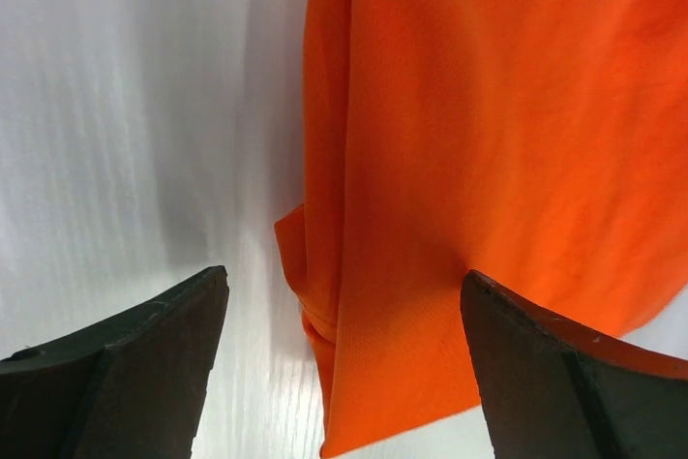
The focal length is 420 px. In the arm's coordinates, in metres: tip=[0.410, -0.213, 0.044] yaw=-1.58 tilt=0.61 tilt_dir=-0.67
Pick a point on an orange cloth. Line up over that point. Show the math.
Orange cloth: pixel (524, 119)
Spot straight below the gripper: (339, 280)
Error right in the image ≈ 0.076 m
Error up in the image ≈ 0.053 m
Image right, in the arm's axes = (cos(yaw), sin(yaw)) = (cos(-1.58), sin(-1.58)) = (-0.009, -1.000)
Image up, in the arm's axes = (-sin(yaw), cos(yaw)) = (1.000, -0.009)
Move = error right * image right + error up * image up = 0.076 * (-0.009, -1.000) + 0.053 * (1.000, -0.009) = (0.052, -0.076) m
Target = tip + move = (0.410, -0.213) + (0.052, -0.076) = (0.462, -0.289) m
Distance to move = sqrt(0.052^2 + (-0.076)^2) = 0.092 m
Lined up already (within 0.02 m)? 0.092 >= 0.02, so no
